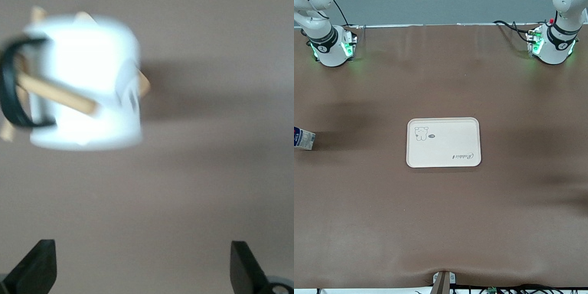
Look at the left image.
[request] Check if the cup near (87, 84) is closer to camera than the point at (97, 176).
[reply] Yes
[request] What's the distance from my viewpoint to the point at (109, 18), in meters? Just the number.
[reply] 0.484
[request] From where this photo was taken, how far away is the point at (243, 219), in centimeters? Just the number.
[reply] 53.4
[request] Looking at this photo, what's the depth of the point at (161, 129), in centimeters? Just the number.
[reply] 51.2
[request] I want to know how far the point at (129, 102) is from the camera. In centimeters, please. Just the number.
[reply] 23.4
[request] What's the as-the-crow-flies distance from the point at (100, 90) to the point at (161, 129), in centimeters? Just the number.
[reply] 29.9
